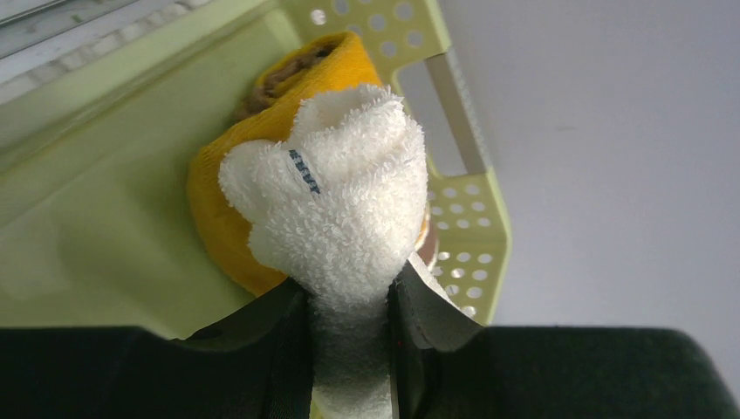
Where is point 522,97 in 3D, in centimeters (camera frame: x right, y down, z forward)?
(9.3, -7.3, 23.4)

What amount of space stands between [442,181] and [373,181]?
149mm

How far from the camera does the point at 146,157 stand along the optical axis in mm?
148

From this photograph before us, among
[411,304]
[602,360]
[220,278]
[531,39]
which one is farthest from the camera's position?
[531,39]

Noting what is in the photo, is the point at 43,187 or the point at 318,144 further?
the point at 43,187

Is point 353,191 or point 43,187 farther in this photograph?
point 43,187

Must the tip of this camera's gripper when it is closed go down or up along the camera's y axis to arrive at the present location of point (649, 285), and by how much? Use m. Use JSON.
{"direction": "down", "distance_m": 0.036}

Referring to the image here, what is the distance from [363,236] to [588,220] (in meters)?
0.237

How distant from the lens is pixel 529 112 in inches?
9.38

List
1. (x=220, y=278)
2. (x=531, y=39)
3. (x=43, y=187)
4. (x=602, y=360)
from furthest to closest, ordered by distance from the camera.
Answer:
(x=531, y=39) → (x=220, y=278) → (x=43, y=187) → (x=602, y=360)

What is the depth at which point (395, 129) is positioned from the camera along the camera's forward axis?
4.08 inches

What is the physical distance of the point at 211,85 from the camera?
0.171 meters

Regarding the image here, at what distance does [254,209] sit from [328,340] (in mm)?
42

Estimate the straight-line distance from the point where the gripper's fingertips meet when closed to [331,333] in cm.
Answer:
4.7

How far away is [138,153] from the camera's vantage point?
0.145 metres

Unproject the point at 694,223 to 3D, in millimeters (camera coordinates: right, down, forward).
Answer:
(204, 6, 237)

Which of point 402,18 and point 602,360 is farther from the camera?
point 402,18

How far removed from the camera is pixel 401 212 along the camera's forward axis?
0.334 ft

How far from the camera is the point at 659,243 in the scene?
0.259 metres

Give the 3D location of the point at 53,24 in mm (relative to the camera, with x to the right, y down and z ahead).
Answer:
(-111, -66, 130)

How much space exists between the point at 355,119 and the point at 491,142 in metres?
0.188

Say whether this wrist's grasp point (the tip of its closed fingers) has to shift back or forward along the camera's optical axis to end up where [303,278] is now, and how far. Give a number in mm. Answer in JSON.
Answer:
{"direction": "back", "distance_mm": 49}

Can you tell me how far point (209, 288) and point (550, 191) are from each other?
0.232 metres

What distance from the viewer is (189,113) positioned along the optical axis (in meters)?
0.162

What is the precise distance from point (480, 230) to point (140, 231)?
19.7 centimetres

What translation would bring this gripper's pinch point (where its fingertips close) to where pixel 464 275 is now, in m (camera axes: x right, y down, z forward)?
(0.068, 0.022, 0.101)

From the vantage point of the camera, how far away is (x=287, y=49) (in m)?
0.202
